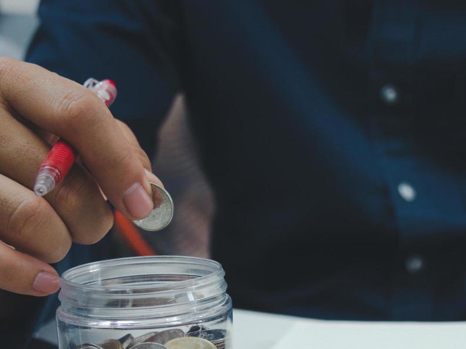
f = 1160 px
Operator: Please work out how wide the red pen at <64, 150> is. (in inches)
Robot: 0.3 inches
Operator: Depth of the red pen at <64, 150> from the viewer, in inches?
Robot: 17.3 inches
